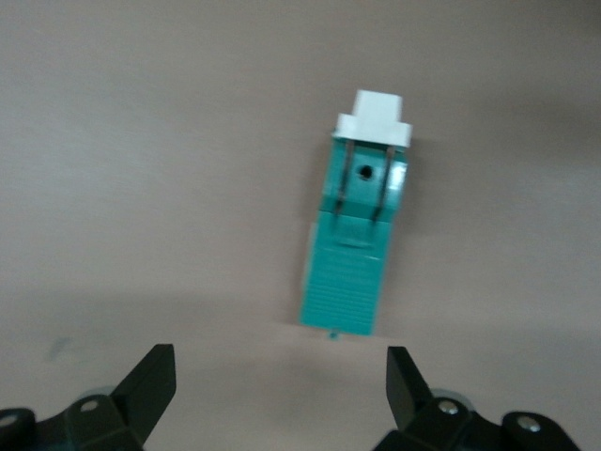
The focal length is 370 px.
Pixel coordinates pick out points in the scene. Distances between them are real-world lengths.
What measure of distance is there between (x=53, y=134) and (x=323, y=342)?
23.4 centimetres

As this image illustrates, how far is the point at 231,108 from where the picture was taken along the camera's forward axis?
248 millimetres

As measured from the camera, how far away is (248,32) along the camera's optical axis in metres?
0.249

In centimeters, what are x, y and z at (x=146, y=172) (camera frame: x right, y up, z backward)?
(-10.7, 3.9, -24.7)

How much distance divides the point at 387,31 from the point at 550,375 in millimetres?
254

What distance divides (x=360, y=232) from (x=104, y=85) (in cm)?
20.2

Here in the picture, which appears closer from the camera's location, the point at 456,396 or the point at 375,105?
the point at 375,105

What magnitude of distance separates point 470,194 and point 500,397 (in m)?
0.135

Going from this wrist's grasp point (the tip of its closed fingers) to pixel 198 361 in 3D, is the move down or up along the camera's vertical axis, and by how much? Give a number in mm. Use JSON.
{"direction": "down", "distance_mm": 26}

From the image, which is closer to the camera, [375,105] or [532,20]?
[375,105]

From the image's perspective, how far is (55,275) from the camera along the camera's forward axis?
0.246 metres

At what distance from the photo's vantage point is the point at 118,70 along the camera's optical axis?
250mm

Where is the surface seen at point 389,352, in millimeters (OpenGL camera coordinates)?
(34, -49, -145)

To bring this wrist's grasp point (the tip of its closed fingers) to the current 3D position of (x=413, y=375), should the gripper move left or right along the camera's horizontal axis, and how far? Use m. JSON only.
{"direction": "right", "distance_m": 0.048}

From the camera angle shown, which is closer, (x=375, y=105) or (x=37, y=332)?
(x=375, y=105)

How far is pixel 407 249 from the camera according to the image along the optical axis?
0.241 metres

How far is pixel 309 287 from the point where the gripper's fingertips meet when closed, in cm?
5.7

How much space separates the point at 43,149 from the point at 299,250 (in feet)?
0.623

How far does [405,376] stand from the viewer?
12.4cm

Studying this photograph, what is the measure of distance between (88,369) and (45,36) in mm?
232

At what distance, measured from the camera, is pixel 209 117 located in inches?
9.75

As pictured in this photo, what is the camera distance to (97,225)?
0.809ft

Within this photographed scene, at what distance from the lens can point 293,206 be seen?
0.244 m

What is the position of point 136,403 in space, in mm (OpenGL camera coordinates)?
(-54, -57, -118)

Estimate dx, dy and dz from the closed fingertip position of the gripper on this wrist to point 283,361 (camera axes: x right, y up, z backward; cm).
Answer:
(-0.3, -2.5, -7.6)
